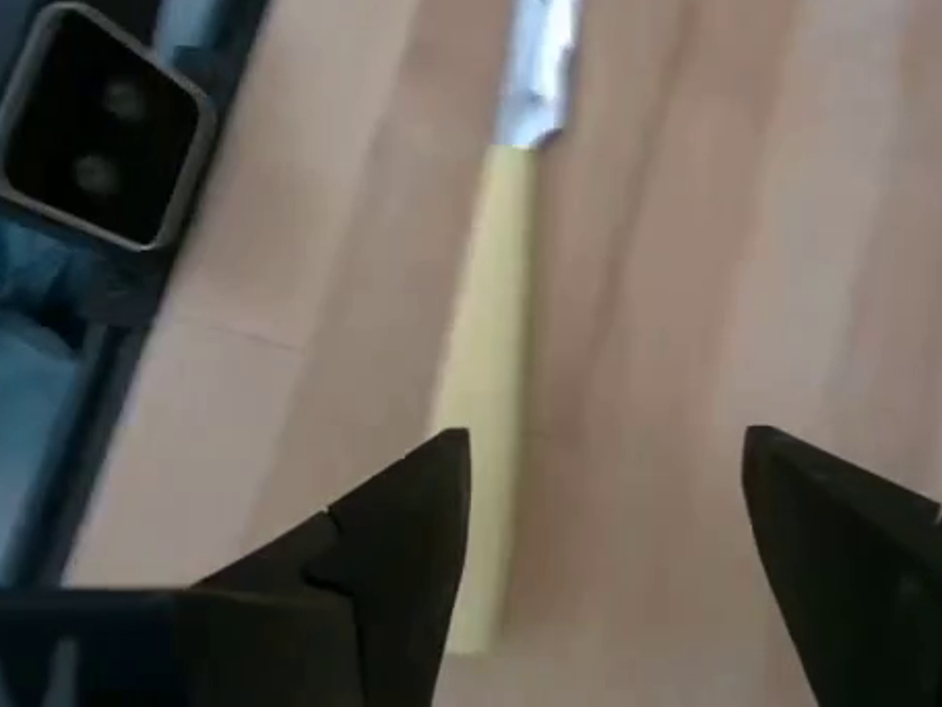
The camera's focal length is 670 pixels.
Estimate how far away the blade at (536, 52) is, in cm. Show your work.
Physical size ≈ 1.6 cm
Endpoints: (510, 49), (571, 58)
Size in the image = sqrt((571 - 510)^2 + (58 - 49)^2) = 62 px
Distance = focal length * physical size / size in the image = 670 * 1.6 / 62 = 17.3 cm
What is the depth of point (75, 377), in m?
0.178
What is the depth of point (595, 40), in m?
0.167
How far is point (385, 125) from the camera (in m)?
0.174
